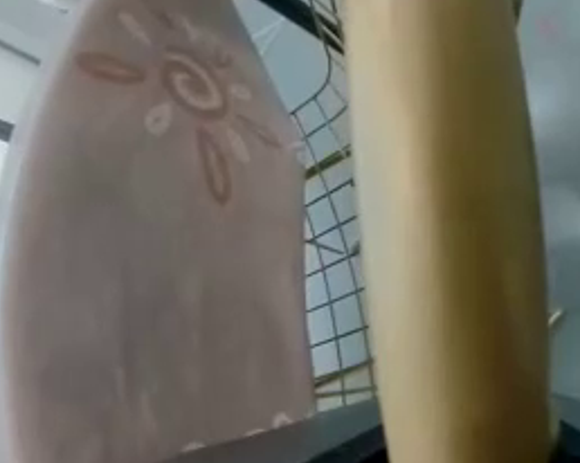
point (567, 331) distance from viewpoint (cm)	53.3
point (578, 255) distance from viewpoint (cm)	53.8
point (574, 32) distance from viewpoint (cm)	59.8
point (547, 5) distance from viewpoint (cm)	66.2
